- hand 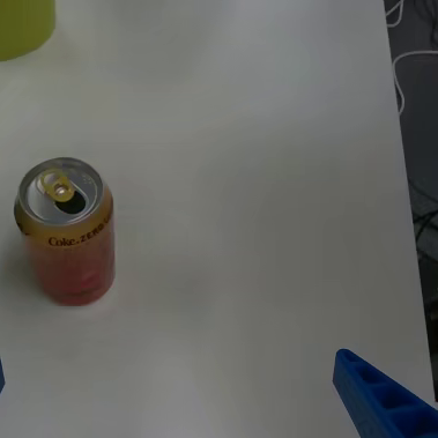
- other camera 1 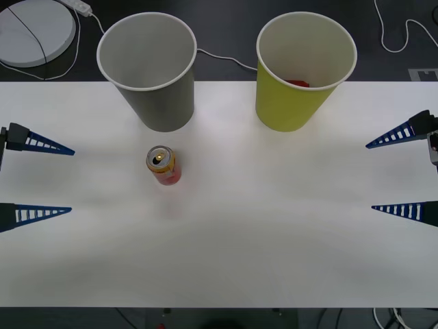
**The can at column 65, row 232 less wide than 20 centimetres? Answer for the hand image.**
Yes

